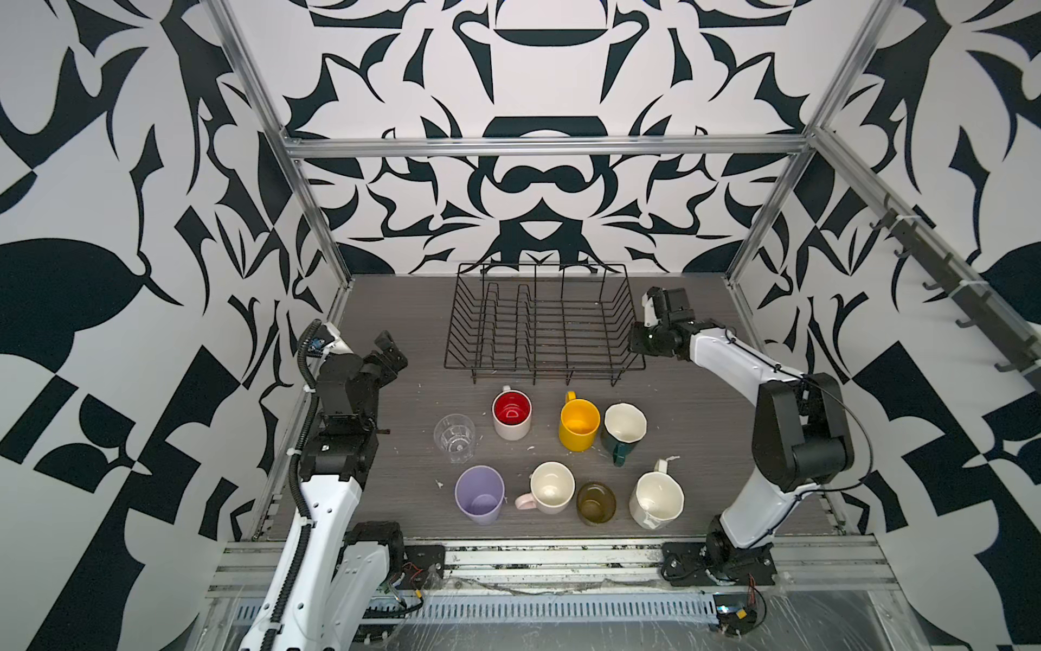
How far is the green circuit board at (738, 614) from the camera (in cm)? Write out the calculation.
Actual span: about 6.9 cm
Edges: (717, 614), (758, 614)
Apparent span = 758 - 717 = 41 px
Focal length: about 410 px
Depth = focal length * actual span / apparent span = 410 * 6.9 / 41 = 69.0 cm
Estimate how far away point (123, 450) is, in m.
0.579
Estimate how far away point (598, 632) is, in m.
0.693
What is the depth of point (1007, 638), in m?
0.572
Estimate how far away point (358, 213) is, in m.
1.113
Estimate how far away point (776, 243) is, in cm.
107.7
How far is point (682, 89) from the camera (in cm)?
87.5
